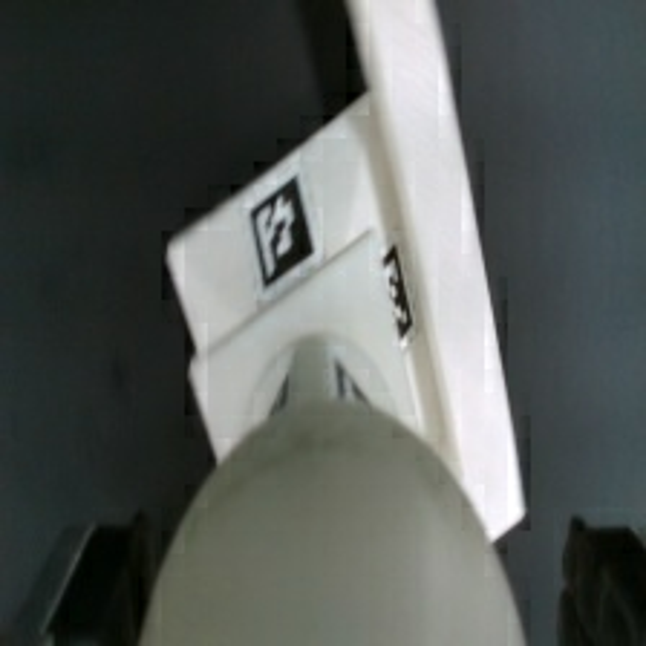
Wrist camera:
From where the camera sits, does the bulb @ [318, 534] lie nearer than the point at [177, 76]?
Yep.
From where the camera sits, does the point at [555, 416] lie nearer than the point at [422, 171]?
Nope.
From where the camera sits, does the point at [589, 203] lie nearer than the point at [462, 364]?
Nope.
How far into the scene is the point at [278, 73], counting from the camera? Tell me briefly.
0.173 metres from the camera.
Is the point at [275, 79] more than 0.1 metres from where the picture was taken?
Yep.
